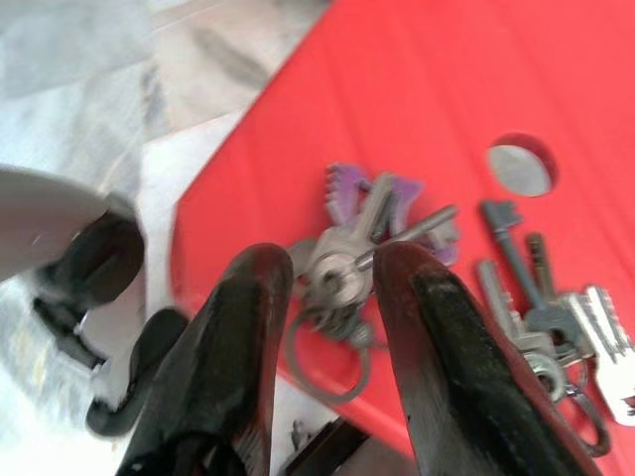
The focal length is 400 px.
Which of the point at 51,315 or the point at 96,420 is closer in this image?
the point at 51,315

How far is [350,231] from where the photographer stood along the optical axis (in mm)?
160

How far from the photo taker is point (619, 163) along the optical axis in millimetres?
182

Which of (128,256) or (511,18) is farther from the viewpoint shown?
(128,256)

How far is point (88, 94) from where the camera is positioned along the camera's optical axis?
0.78 m

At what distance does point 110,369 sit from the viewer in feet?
1.44

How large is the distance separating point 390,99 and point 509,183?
71 mm

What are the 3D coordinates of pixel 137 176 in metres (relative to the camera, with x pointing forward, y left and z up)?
(0.705, 0.321, 0.104)

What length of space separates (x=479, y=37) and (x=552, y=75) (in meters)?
0.04

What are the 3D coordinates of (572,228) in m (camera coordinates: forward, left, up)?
(0.171, -0.110, 0.002)

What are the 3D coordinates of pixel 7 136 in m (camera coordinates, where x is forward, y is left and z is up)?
(0.764, 0.601, 0.190)

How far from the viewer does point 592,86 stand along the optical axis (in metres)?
0.20

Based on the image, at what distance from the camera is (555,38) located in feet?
0.69

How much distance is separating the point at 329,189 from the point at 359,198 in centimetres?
1.4

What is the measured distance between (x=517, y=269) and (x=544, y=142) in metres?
0.07

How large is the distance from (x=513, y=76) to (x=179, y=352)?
0.21m

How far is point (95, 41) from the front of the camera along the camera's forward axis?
834 millimetres

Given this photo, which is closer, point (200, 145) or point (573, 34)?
point (573, 34)

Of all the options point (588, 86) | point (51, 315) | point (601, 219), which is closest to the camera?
point (601, 219)

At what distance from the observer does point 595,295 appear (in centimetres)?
15.9

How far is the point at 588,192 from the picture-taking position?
0.582ft

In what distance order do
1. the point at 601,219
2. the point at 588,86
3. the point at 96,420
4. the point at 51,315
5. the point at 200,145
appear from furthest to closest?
the point at 200,145 → the point at 96,420 → the point at 51,315 → the point at 588,86 → the point at 601,219

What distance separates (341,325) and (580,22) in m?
0.21
